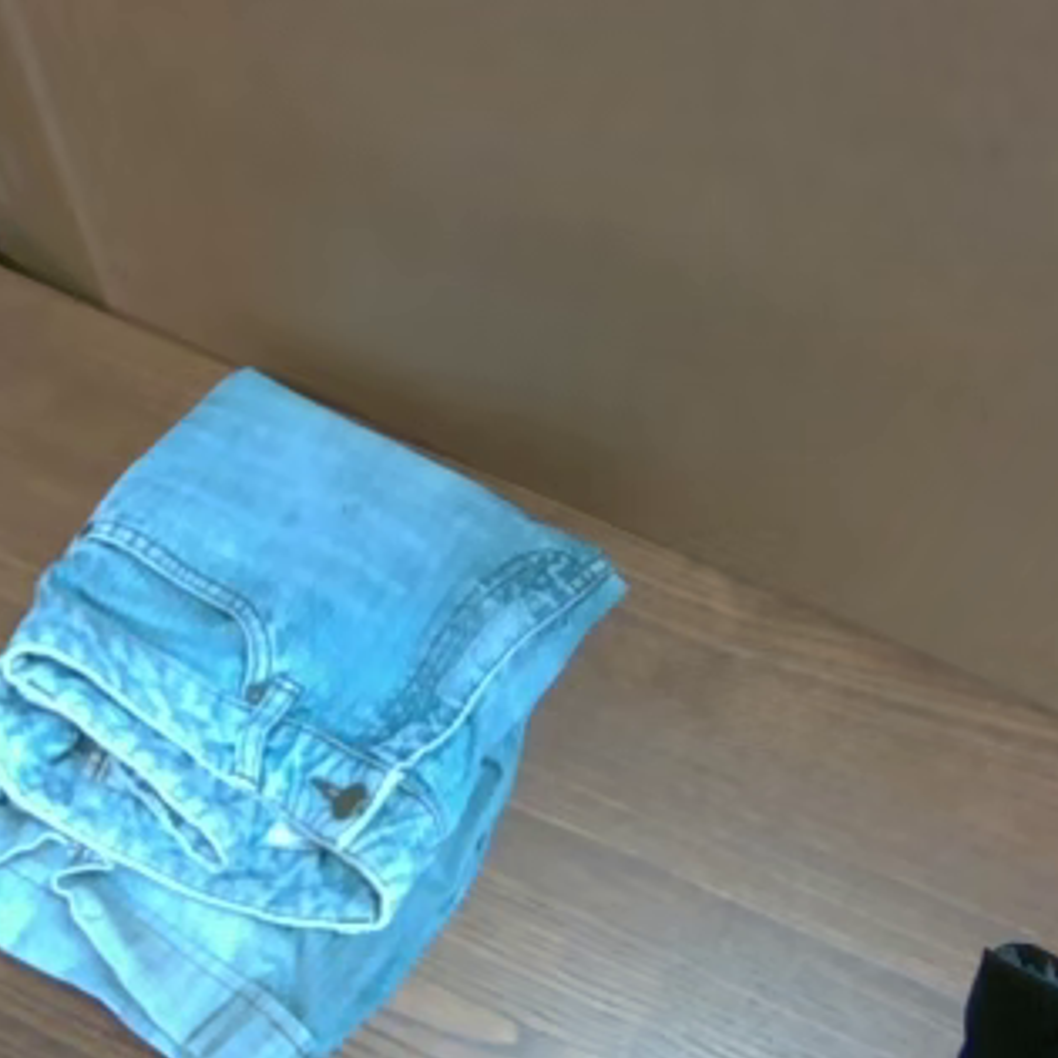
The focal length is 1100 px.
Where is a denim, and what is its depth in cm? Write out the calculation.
Location: (310, 616)
Opposite edges: (99, 998), (415, 459)
Apparent span = √((415 - 99)² + (998 - 459)²) = 625 px
Physical span ≈ 27.3 cm
Distance = focal length · physical span / apparent span = 1100 · 27.3 / 625 = 48.0 cm
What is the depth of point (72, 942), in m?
0.43
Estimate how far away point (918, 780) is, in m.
0.53
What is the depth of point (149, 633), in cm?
46.5
